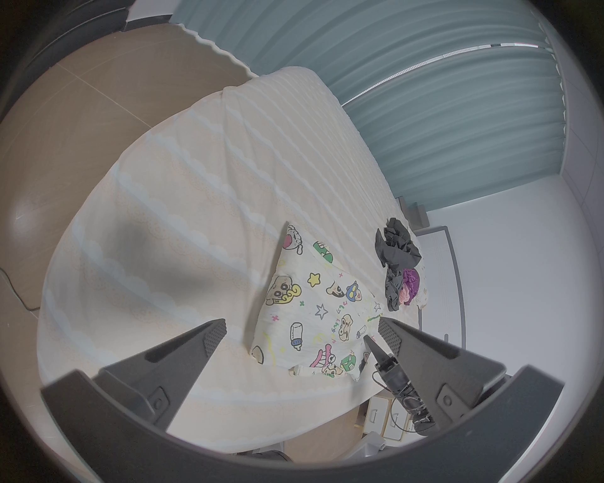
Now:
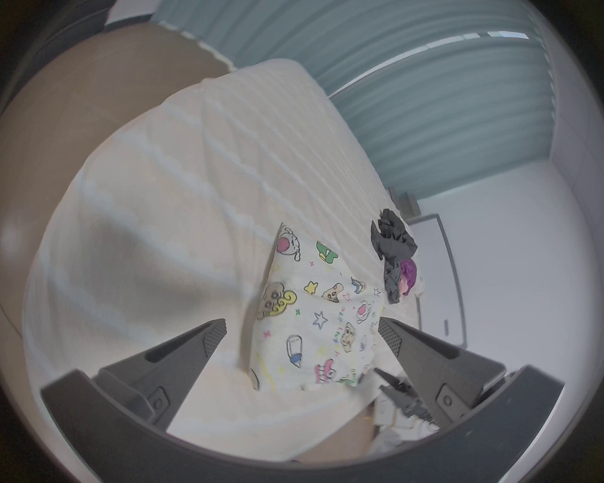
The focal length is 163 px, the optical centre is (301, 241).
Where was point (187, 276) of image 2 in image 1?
[206, 261]
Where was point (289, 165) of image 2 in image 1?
[300, 172]
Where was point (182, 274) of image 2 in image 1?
[202, 258]
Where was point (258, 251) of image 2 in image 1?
[267, 246]
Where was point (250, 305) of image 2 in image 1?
[257, 292]
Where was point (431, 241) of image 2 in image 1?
[437, 252]
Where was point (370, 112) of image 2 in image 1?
[382, 122]
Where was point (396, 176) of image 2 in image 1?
[405, 186]
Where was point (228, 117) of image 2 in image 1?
[247, 126]
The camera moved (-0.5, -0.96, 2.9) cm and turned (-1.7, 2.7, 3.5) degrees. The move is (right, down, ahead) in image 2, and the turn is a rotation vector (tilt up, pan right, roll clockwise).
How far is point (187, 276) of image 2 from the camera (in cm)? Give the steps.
Match in image 1: (206, 261)
Lens distortion: too large to triangulate
Depth ≈ 13.5 cm
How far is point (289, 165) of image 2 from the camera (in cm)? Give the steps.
Match in image 1: (300, 172)
Lens distortion: small
Corrected for the turn = (300, 172) rotated by (1.7, -2.7, -3.5) degrees = (288, 167)
Disparity in y = 167 − 165 = 2 px, too small to triangulate
Depth ≈ 31.0 cm
